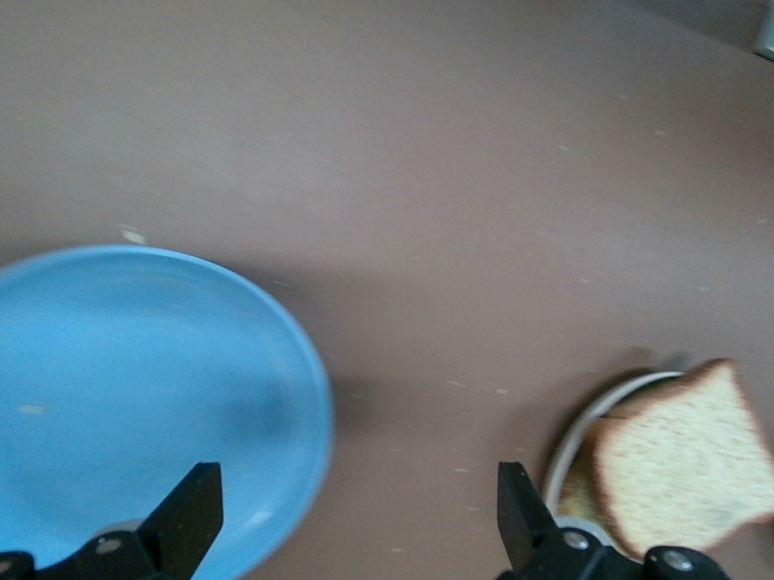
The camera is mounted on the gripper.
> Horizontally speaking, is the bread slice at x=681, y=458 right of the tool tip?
yes
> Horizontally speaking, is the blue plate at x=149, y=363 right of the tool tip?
no
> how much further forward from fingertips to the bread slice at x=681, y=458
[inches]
around 6 inches
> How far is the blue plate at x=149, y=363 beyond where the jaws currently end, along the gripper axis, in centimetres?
around 9 centimetres
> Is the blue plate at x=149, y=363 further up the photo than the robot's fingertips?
yes
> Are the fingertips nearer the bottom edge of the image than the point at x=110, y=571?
no
